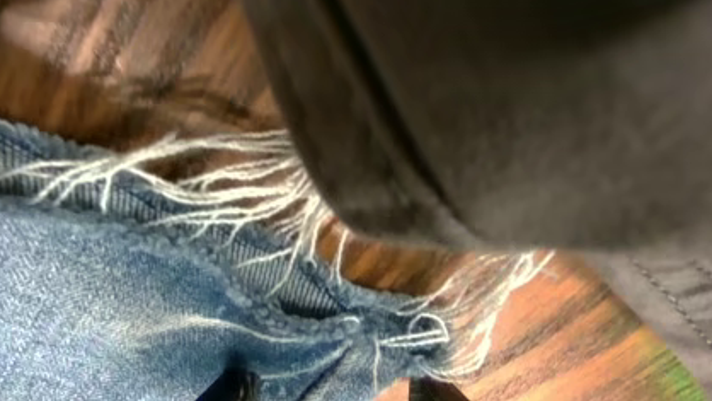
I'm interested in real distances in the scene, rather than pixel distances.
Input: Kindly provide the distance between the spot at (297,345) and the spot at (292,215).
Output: roughly 0.9 inches
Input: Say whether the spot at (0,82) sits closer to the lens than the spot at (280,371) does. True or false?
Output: true
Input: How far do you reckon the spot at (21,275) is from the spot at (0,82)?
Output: roughly 1.0 inches
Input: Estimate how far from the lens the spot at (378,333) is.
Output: roughly 3.4 inches
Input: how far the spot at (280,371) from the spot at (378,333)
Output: roughly 0.7 inches
